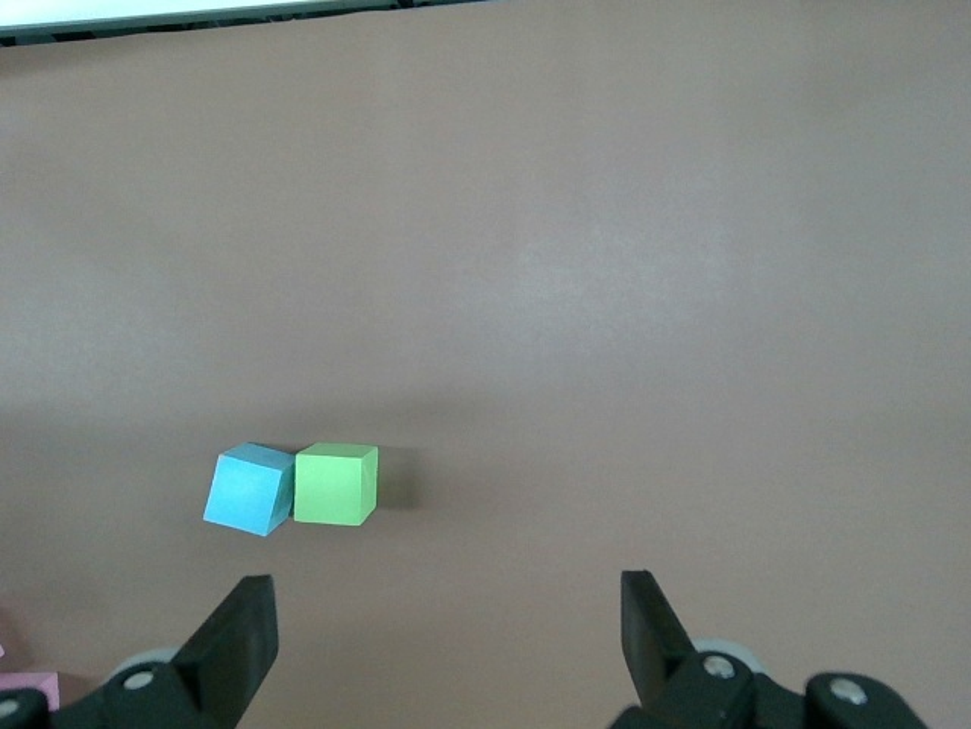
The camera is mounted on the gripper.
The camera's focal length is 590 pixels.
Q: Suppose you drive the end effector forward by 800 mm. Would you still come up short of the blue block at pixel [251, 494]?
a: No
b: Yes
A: a: No
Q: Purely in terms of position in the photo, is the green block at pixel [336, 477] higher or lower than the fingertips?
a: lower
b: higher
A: b: higher
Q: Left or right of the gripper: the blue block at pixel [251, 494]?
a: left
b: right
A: a: left
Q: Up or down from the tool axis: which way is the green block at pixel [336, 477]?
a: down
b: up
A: a: down
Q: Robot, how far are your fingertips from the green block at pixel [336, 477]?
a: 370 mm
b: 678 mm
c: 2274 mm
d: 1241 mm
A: a: 370 mm
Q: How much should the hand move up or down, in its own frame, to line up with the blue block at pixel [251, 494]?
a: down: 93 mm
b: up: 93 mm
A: a: down: 93 mm
